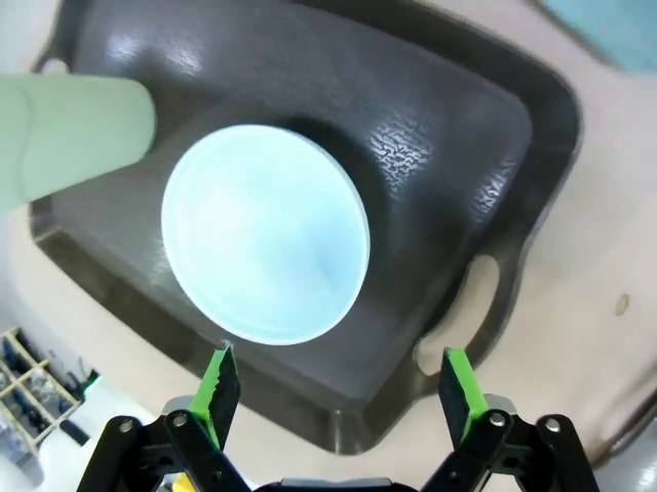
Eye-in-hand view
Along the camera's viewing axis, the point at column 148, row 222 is 29 centimetres out.
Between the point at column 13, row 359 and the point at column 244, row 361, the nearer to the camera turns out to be the point at column 244, row 361.
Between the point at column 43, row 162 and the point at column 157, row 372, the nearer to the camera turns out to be the point at column 43, row 162.
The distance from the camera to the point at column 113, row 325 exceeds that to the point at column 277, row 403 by 8 centimetres.
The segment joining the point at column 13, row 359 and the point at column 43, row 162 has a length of 351 centimetres.
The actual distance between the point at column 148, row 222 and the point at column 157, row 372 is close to 16 centimetres.
